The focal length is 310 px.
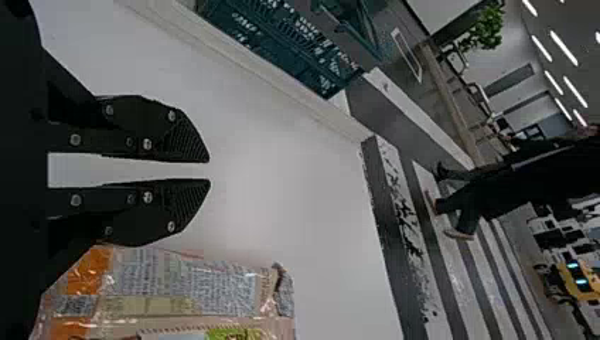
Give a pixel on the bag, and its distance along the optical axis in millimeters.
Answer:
(184, 288), 234 millimeters

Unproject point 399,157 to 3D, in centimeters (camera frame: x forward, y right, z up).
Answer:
(312.6, 96.5, 10.9)

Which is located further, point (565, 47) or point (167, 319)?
point (565, 47)

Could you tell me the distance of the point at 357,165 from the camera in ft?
2.16

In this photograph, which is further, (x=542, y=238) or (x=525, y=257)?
(x=542, y=238)

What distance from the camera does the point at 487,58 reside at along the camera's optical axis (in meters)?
8.93

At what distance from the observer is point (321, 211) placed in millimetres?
497

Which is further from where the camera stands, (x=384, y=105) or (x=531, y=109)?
(x=531, y=109)

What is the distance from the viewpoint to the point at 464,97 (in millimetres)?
8218

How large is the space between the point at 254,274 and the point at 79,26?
0.32 m

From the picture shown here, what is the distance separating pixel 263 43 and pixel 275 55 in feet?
0.10

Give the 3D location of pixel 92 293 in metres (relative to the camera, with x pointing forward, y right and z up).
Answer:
(0.195, -0.136, -0.080)

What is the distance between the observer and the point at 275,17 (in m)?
0.47

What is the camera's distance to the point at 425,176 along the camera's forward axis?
137.21 inches

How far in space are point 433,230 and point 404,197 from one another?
1.728 ft

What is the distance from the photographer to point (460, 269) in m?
3.03

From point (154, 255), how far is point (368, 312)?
357mm

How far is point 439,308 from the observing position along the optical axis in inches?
92.13
